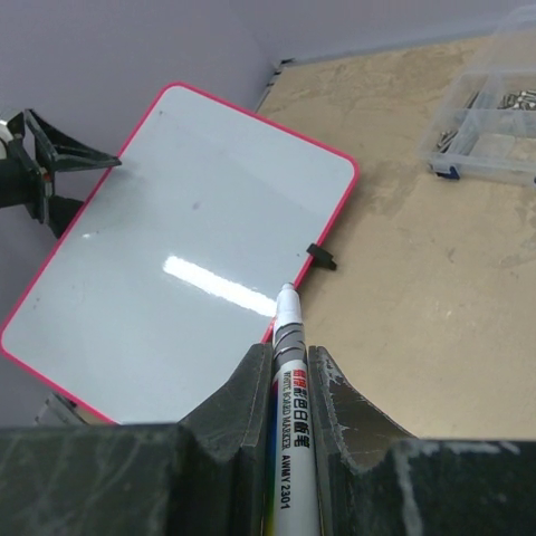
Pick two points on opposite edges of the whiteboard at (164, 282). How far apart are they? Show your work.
Actual size ≈ 41.4 cm
Edge pixels: (83, 404), (273, 123)
Size in pixels = √((273 - 83)² + (404 - 123)²) = 339 px
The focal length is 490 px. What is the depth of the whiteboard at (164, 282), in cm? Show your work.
Distance from the camera = focal length × actual size / size in pixels = 490 × 41.4 / 339 = 59.8 cm
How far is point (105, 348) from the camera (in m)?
0.572
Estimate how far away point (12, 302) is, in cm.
71.6
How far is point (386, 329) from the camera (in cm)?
50.5
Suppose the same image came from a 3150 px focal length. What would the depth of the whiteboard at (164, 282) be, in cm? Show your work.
Distance from the camera = focal length × actual size / size in pixels = 3150 × 41.4 / 339 = 384.7 cm
